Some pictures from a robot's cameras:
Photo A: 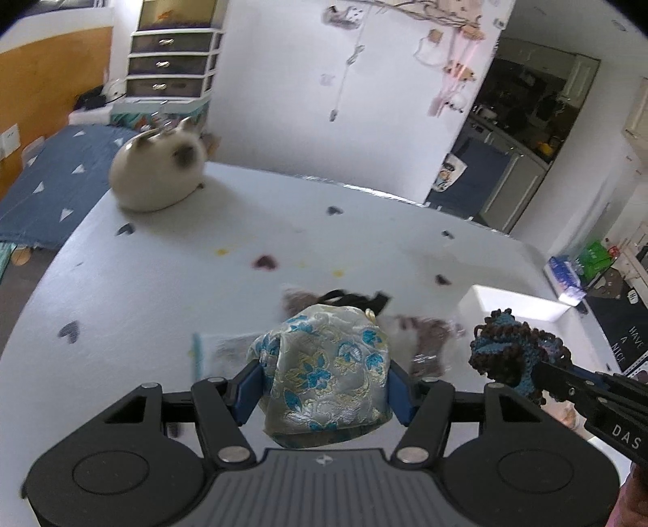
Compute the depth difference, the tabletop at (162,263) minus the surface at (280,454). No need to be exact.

29 cm

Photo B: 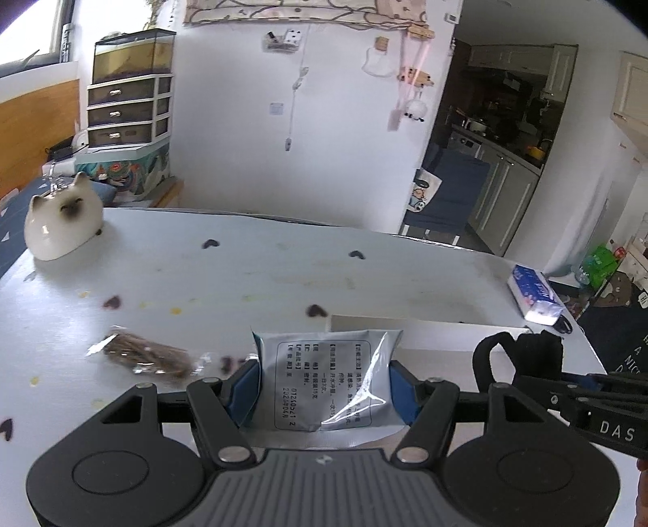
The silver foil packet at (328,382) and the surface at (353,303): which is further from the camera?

The surface at (353,303)

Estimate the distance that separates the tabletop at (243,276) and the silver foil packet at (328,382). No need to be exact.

33 cm

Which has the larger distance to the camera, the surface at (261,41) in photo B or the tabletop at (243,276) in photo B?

The surface at (261,41) in photo B

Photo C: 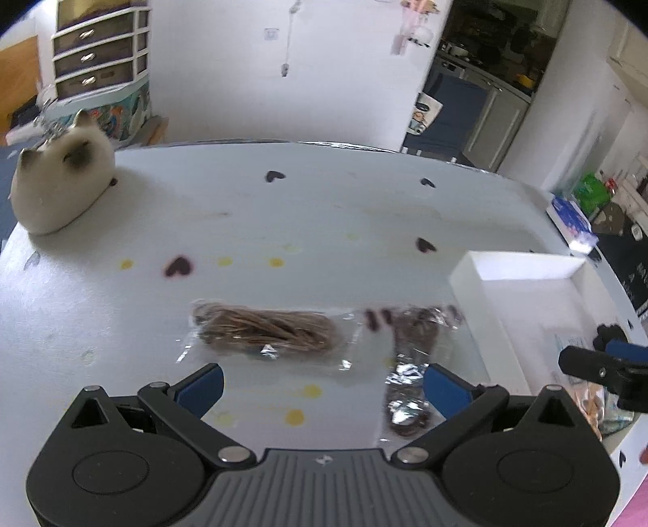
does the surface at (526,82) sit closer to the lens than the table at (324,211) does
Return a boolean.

False

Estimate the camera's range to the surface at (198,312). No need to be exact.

26 cm

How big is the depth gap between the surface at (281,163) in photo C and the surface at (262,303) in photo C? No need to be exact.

15 cm

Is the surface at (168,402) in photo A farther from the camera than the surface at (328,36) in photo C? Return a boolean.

False

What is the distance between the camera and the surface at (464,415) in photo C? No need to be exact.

7 cm

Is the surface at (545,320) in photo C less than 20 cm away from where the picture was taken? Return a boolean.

False

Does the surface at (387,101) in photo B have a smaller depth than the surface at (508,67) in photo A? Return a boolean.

True

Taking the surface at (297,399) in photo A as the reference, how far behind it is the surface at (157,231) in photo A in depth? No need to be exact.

27 cm

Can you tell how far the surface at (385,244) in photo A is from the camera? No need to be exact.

51 cm

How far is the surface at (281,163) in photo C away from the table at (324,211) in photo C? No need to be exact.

13 cm

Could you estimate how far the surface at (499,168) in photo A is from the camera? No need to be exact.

140 cm

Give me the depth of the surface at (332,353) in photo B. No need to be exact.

15 cm

